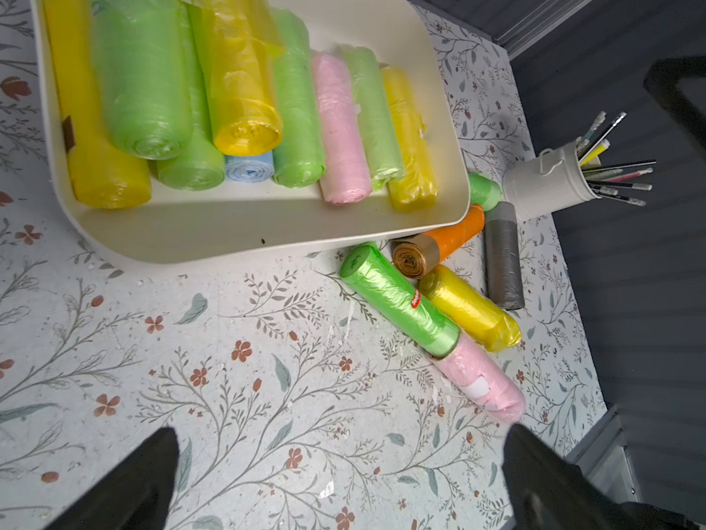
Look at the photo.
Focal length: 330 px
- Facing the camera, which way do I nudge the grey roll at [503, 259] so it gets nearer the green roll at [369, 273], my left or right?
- Right
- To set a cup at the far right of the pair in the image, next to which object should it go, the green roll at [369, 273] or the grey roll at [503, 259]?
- The grey roll
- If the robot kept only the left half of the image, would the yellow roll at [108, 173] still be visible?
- Yes
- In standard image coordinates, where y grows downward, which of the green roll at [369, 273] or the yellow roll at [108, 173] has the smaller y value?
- The yellow roll
